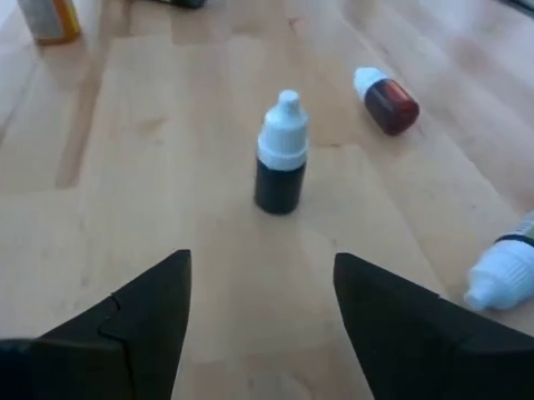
- Are my fingertips within 95 mm of the white cap? Answer yes or no.
- yes
- whats the distance to the green-labelled bottle at pixel (528, 261) from the gripper fingers
(Unit: mm)
- 80 mm from the fingertips.
- In which lateral direction, left or right, does the red-brown bottle at pixel (386, 100) sit relative to the gripper?
- Right, no doubt.
- Along the approach axis only, how far from the fingertips to the red-brown bottle at pixel (386, 100) in mm?
- The red-brown bottle at pixel (386, 100): 81 mm.
- which way in the cam pic up or down so the jaws face the red-brown bottle at pixel (386, 100)
- Go up to aim at the red-brown bottle at pixel (386, 100).
